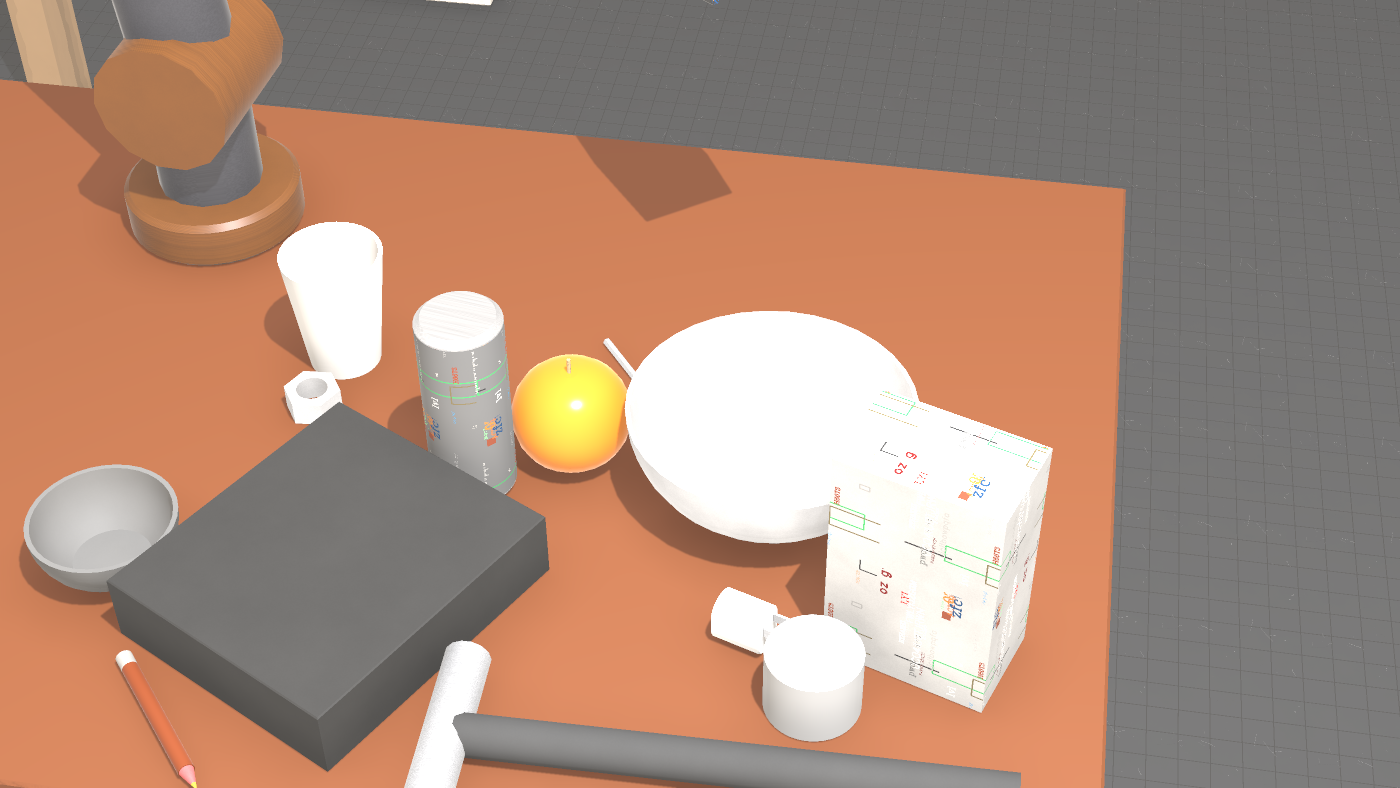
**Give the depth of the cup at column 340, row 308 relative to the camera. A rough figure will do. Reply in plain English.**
Along the camera's viewing axis, the cup at column 340, row 308 is 1.3 m out.

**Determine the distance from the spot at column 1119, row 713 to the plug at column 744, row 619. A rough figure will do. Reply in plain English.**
As the crow flies, the spot at column 1119, row 713 to the plug at column 744, row 619 is 1.0 m.

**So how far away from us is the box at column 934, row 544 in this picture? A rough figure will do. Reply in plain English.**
From the lens, the box at column 934, row 544 is about 1.1 m away.

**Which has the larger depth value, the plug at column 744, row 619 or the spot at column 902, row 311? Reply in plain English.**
Of the plug at column 744, row 619 and the spot at column 902, row 311, the one with the larger depth is the spot at column 902, row 311.

